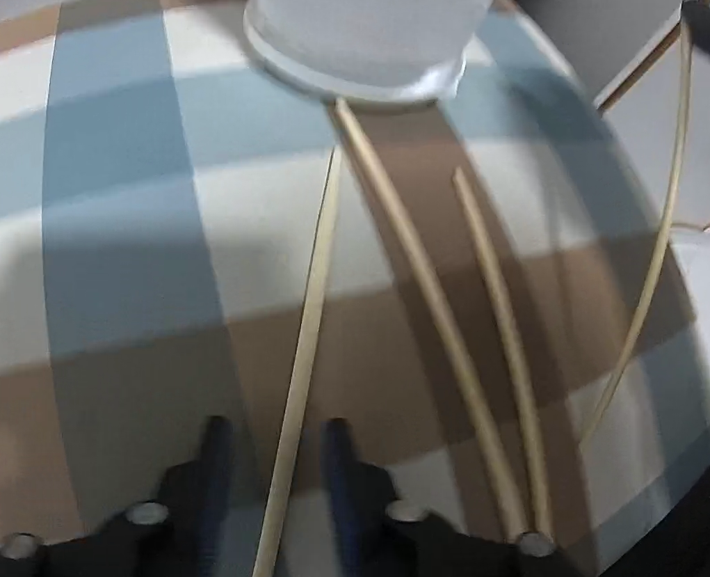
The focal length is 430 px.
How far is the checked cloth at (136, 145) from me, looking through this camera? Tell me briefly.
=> Roughly 15.3 centimetres.
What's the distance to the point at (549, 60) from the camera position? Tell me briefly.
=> About 25.8 centimetres.
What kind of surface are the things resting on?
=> They are on a surface with a blue, brown and white checked pattern.
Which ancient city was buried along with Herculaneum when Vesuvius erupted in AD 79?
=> Pompeii
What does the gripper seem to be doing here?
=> Picking up thin sticks
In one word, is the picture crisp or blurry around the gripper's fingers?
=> Blurry
